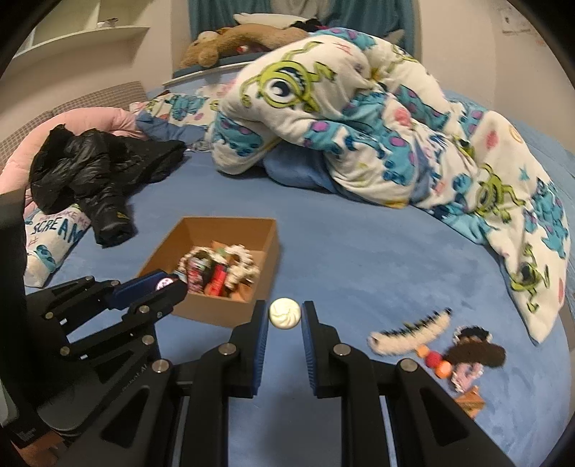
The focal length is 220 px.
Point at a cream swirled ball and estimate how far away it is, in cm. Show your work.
Location: (284, 310)
Endpoints: (285, 297), (285, 329)
Span in the image = 329 - 297 = 32 px
Physical span ≈ 1.8 cm
Depth = focal length * physical span / span in the image = 220 * 1.8 / 32 = 12.4 cm
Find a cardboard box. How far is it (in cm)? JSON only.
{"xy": [256, 234], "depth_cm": 41.0}
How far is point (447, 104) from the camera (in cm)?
44.1
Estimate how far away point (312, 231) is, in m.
0.48
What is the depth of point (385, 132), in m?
0.50
